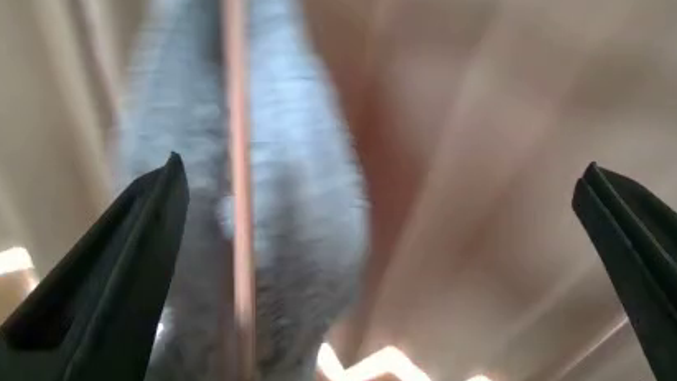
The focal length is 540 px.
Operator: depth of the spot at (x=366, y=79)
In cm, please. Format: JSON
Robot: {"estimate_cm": 52.4}
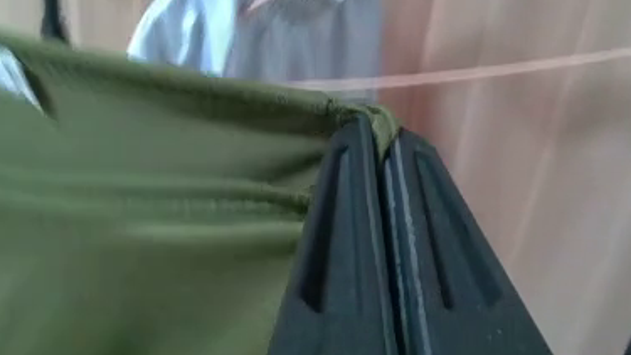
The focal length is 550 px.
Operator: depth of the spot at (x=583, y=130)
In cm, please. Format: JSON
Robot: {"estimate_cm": 67.5}
